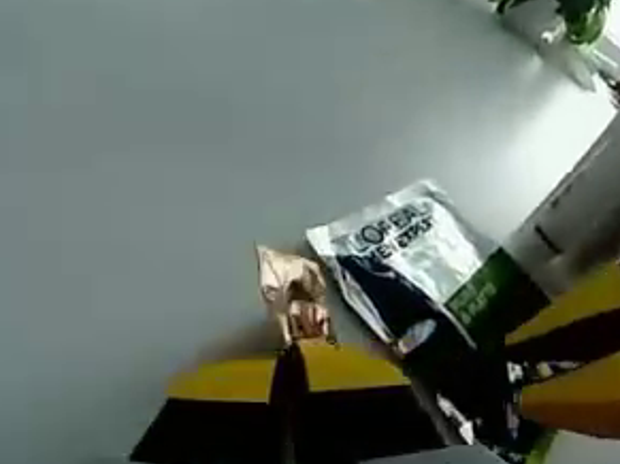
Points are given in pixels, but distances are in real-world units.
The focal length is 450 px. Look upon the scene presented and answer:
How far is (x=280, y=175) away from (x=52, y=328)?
13.4cm

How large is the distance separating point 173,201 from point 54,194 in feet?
0.167

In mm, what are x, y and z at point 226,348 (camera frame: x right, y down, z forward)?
(-29, 42, 156)

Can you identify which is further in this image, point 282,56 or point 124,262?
point 282,56

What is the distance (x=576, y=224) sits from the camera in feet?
0.734

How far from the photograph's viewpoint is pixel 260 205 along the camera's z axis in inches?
8.11

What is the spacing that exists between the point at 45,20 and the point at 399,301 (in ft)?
0.835

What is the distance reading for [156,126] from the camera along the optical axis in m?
0.207

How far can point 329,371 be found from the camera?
92 mm

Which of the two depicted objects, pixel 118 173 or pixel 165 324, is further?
pixel 118 173

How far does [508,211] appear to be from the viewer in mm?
306

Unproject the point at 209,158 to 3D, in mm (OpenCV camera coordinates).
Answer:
(-48, -35, 210)

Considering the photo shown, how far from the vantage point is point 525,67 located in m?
0.662

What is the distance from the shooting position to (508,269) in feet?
0.812

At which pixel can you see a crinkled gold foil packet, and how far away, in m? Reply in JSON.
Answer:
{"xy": [290, 292], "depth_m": 0.135}

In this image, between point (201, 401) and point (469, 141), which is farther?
point (469, 141)

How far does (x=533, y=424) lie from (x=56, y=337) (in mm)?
206

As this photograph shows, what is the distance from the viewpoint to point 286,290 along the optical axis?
13.4cm

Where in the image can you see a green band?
(497, 296)
